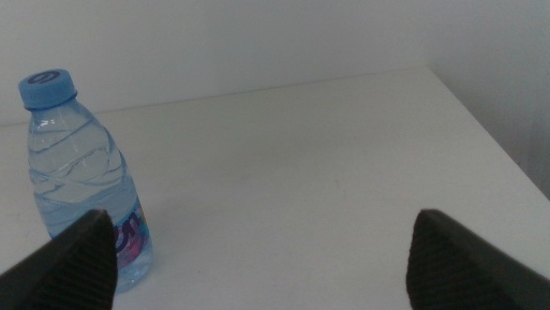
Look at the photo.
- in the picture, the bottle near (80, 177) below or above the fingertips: above
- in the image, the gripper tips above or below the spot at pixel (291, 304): above
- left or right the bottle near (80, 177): left
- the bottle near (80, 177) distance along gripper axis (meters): 0.180
